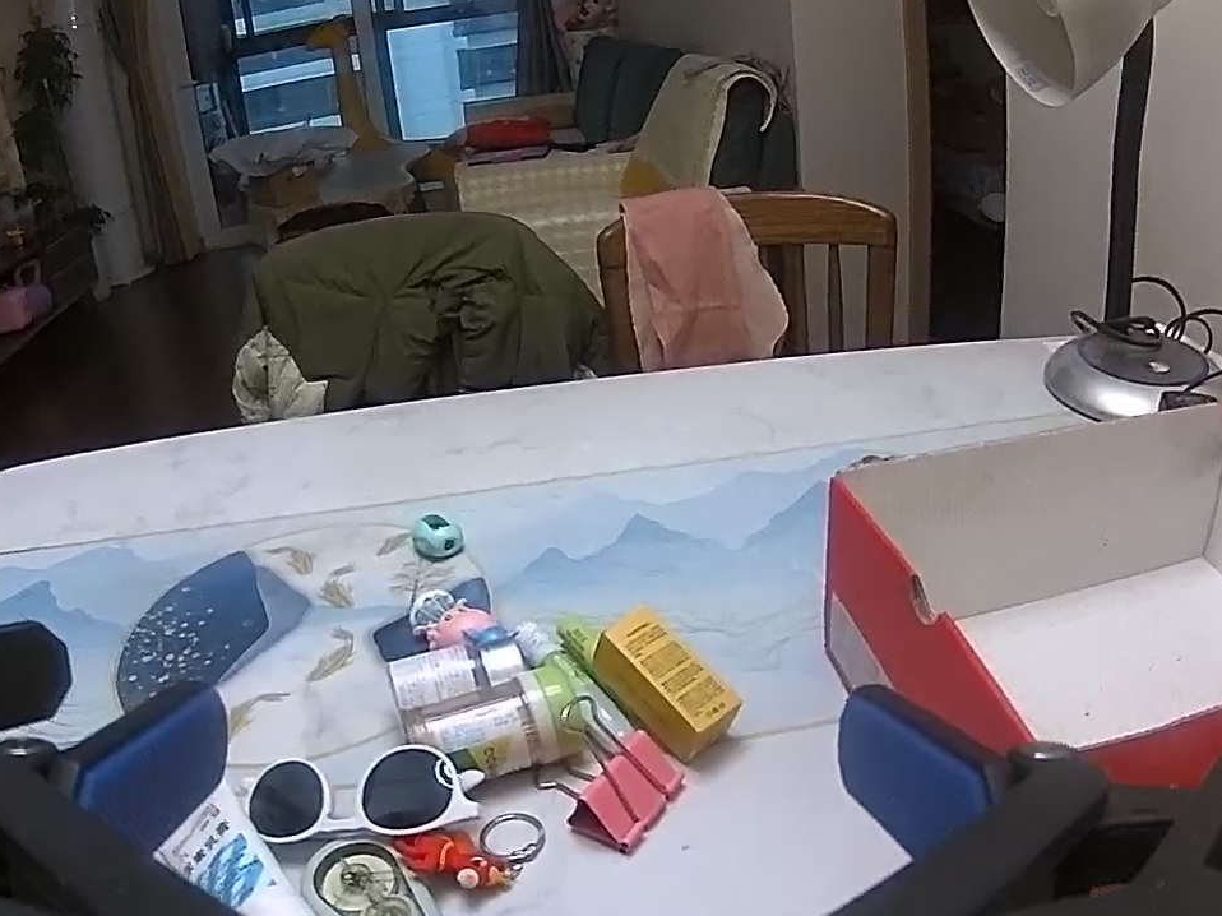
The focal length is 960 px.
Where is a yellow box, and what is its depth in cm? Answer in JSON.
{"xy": [667, 681], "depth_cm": 43.9}
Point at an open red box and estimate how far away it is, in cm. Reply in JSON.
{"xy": [1133, 609], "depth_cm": 47.9}
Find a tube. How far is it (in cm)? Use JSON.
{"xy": [227, 857], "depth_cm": 37.9}
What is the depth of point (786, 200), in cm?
135.1
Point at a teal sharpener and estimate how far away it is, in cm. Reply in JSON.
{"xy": [438, 539], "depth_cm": 62.9}
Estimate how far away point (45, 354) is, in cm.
386.7
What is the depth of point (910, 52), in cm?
208.9
